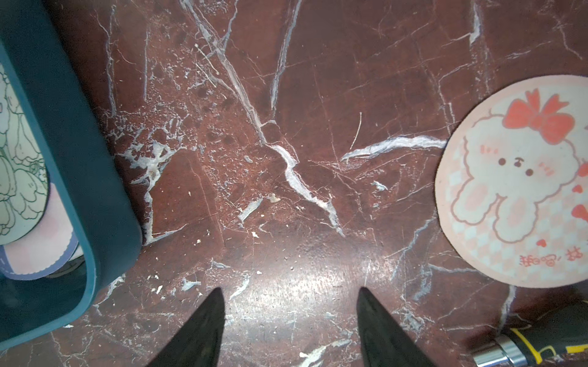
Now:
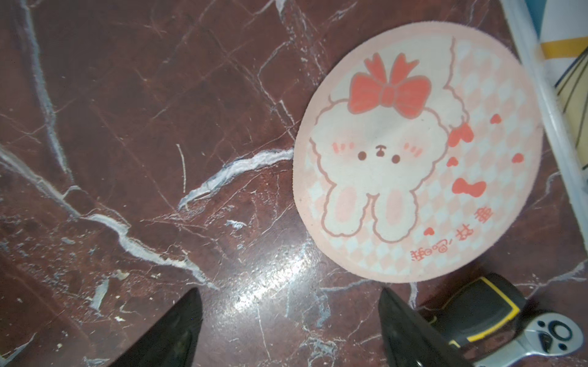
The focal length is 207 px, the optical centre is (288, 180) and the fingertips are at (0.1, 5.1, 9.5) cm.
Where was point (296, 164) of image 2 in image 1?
[447, 153]
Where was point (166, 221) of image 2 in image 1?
[327, 167]
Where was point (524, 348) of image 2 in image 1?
out of view
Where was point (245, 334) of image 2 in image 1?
[350, 283]
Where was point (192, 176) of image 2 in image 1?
[361, 139]
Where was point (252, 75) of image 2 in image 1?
[435, 80]
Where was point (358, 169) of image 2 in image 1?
[495, 171]
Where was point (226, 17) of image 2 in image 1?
[431, 37]
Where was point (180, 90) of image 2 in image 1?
[378, 76]
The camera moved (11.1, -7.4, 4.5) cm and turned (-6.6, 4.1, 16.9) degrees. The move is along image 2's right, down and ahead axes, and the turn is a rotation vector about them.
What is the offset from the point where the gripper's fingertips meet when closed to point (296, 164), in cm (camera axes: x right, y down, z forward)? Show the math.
Same point in image 1: (447, 153)
Lens distortion: small
Without the rotation = (447, 153) rotated by (6.6, -4.1, -16.9) degrees = (412, 88)
Shift in x = 412 − 296 = 116 px
Pixels from centre = 412 − 288 = 124 px
Depth = (focal length × move right − pixels from centre × move ahead) ÷ shift = (207 × 11.1 − 124 × 4.5) ÷ 116 = (2297.7 − 558) ÷ 116 = 1739.7 ÷ 116 = 15.0 cm
Right of the camera = (x − centre x) × depth ÷ focal length = (296 − 288) × 15.0 ÷ 207 = 0.6 cm
Down from the camera = (y − centre y) × depth ÷ focal length = (164 − 180) × 15.0 ÷ 207 = -1.2 cm
Offset = (right, down, depth) − fingertips = (0.6, -1.2, 15.0) − (0.1, 5.1, 9.5) = (0.5, -6.3, 5.5) cm
Would closing now pinch that exact spot? no
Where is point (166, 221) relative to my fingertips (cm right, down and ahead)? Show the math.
Same point in image 1: (327, 167)
Lens distortion: small
Without the rotation = (327, 167) rotated by (6.6, -4.1, -16.9) degrees = (304, 135)
Shift in x = 304 − 166 = 138 px
Pixels from centre = 304 − 288 = 16 px
Depth = (focal length × move right − pixels from centre × move ahead) ÷ shift = (207 × 11.1 − 16 × 4.5) ÷ 138 = (2297.7 − 72) ÷ 138 = 2225.7 ÷ 138 = 16.1 cm
Right of the camera ≈ -9.5 cm
Down from the camera ≈ 3.0 cm
Offset = (right, down, depth) − fingertips = (-9.5, 3.0, 16.1) − (0.1, 5.1, 9.5) = (-9.6, -2.1, 6.6) cm
Would closing now pinch that exact spot? no
